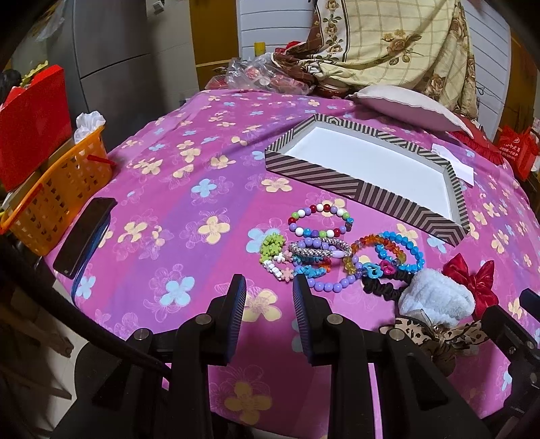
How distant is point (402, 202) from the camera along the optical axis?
22.9 centimetres

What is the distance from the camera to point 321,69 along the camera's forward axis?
0.708 m

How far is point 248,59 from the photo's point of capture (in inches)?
37.21

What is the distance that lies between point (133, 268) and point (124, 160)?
0.348 m

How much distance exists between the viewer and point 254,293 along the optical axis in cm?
19.4

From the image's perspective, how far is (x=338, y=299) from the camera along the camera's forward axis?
0.186 metres

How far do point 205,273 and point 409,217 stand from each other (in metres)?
0.267

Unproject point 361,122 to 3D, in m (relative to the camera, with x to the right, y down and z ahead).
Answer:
(0.256, -0.294, 0.490)

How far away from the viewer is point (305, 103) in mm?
591

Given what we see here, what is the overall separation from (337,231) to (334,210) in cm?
3.6

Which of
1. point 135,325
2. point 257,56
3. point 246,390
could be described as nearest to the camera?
point 246,390

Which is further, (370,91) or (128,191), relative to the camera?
(370,91)

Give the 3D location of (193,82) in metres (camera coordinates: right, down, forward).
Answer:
(-0.565, -1.069, 1.188)

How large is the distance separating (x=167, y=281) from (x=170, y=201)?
5.34 inches

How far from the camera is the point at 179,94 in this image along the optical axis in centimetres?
128.8

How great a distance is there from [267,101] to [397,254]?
2.099 feet

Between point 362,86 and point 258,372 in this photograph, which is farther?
point 362,86

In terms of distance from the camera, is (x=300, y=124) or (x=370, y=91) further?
(x=370, y=91)

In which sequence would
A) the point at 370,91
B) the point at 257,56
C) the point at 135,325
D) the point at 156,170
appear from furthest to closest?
the point at 257,56, the point at 370,91, the point at 156,170, the point at 135,325

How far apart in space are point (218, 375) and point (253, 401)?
0.038 metres

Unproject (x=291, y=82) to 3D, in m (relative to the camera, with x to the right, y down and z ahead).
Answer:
(0.093, -0.634, 0.754)

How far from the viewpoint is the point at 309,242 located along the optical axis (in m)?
0.218

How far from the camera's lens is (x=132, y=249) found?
23.0 centimetres
